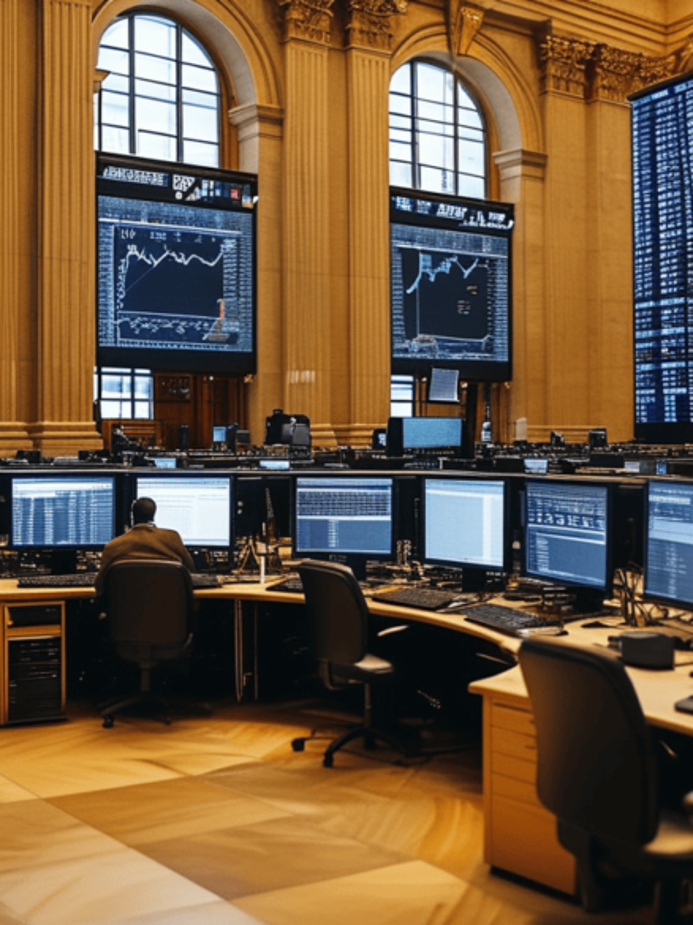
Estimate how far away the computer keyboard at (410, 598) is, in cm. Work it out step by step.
Endpoints: (378, 592), (454, 603)
Physical span ≈ 31.6 cm
Apparent span = √((454 − 378)² + (603 − 592)²) = 77 px
Focal length ≈ 1160 px
Depth = focal length × physical span / apparent span = 1160 × 31.6 / 77 = 476.1 cm
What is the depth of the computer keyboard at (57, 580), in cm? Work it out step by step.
Endpoints: (17, 583), (96, 579)
Physical span ≈ 37.4 cm
Apparent span = √((96 − 17)² + (583 − 579)²) = 79 px
Depth = focal length × physical span / apparent span = 1160 × 37.4 / 79 = 549.2 cm
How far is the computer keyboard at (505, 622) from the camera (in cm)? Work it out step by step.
Endpoints: (475, 605), (557, 629)
Physical span ≈ 31.2 cm
Apparent span = √((557 − 475)² + (629 − 605)²) = 85 px
Depth = focal length × physical span / apparent span = 1160 × 31.2 / 85 = 425.8 cm
